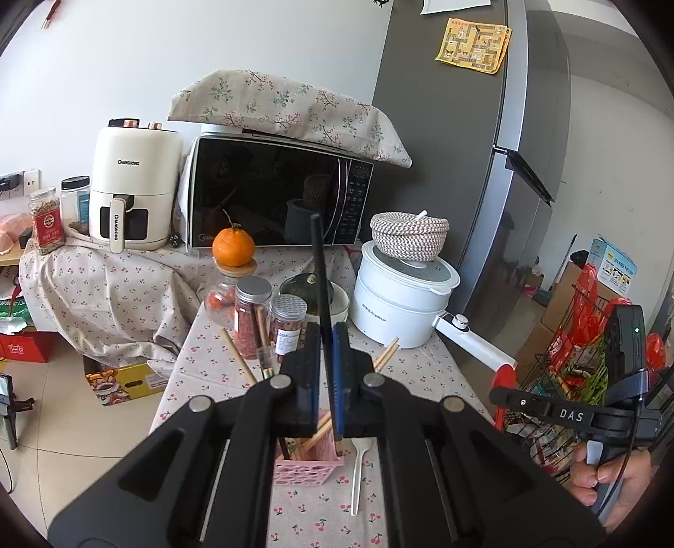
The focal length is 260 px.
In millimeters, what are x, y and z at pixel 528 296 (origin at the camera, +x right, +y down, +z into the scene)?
(2016, 317, 1975)

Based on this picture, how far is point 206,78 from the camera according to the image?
34.5cm

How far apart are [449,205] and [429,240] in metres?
0.250

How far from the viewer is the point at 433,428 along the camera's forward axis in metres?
0.060

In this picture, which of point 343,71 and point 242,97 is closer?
point 242,97

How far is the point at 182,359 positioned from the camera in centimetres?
38.6

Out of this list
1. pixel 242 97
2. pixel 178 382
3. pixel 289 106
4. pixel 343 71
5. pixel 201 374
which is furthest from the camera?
pixel 343 71

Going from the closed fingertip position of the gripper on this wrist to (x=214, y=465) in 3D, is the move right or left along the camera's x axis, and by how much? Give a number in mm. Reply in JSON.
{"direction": "left", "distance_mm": 30}

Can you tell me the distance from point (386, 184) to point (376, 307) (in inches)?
20.00

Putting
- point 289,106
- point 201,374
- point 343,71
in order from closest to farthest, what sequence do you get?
1. point 201,374
2. point 289,106
3. point 343,71

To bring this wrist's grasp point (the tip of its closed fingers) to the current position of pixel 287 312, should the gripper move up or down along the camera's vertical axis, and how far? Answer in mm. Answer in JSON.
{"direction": "down", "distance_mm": 41}

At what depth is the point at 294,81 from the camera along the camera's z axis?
1.458 feet

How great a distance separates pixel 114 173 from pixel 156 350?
17.28 inches

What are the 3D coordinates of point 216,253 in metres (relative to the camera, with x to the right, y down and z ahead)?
(-0.203, -0.021, 0.452)

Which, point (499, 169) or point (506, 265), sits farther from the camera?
point (506, 265)

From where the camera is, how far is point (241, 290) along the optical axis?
379 mm

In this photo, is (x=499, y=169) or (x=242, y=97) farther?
(x=499, y=169)

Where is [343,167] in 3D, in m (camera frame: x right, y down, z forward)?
(0.045, -0.241, 0.606)

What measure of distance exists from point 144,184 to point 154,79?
41.7cm

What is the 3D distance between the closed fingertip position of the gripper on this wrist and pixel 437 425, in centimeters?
7.9

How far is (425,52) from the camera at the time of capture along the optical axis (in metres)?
0.609

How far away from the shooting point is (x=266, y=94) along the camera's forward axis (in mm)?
426

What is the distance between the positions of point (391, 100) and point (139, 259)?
0.931 meters

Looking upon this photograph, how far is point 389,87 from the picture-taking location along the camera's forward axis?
77.7cm

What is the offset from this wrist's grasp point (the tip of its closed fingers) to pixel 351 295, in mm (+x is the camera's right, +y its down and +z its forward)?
(74, 51, 601)

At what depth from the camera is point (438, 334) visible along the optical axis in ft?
2.195

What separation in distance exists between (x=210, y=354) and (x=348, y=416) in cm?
43.0
